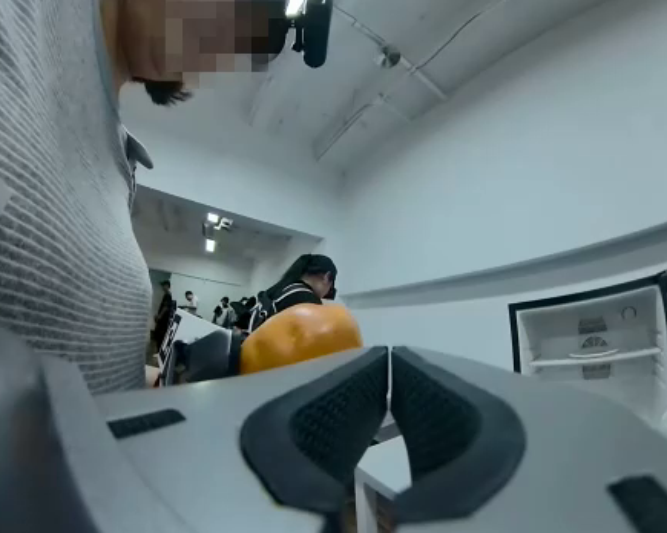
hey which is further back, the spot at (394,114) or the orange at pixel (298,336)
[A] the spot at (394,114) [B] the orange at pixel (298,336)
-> A
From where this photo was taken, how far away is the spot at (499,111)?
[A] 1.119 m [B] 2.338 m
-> A
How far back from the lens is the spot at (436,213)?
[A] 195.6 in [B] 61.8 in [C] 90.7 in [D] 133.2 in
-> B
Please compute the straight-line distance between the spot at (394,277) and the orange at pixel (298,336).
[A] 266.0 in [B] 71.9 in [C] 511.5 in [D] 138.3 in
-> B
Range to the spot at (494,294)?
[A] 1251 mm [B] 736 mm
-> A
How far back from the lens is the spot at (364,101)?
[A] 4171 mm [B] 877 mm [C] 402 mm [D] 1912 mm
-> D
